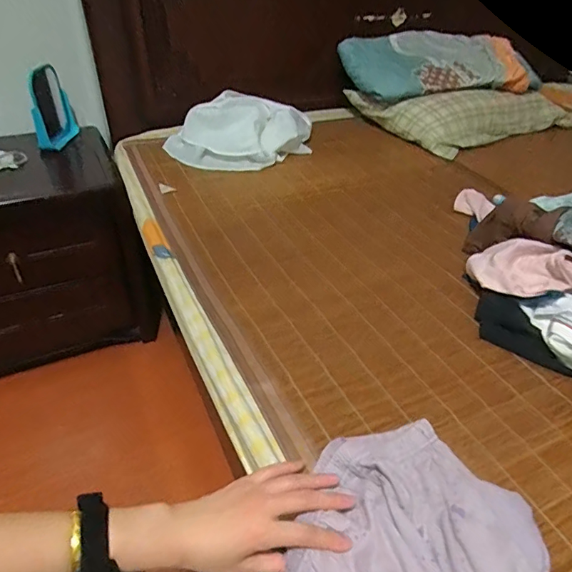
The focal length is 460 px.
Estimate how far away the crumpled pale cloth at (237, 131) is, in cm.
114.1
